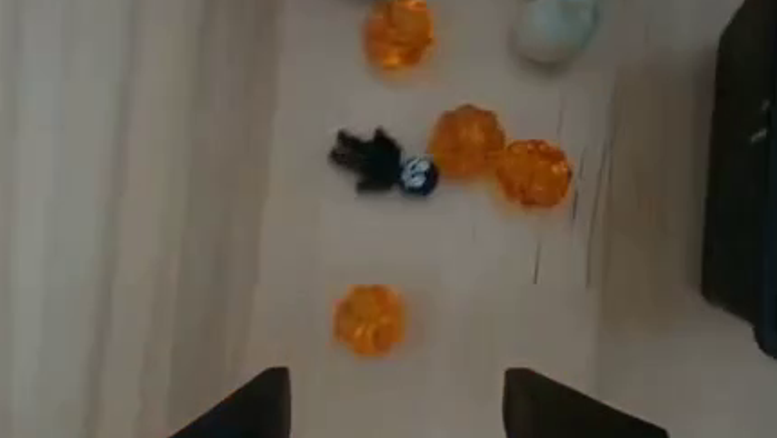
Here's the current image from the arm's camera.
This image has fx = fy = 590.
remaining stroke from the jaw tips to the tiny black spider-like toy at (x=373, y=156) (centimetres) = 9.1
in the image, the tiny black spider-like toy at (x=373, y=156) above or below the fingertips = above
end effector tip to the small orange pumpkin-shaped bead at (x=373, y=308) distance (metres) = 0.074
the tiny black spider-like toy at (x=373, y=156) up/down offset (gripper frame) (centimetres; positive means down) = -3.4
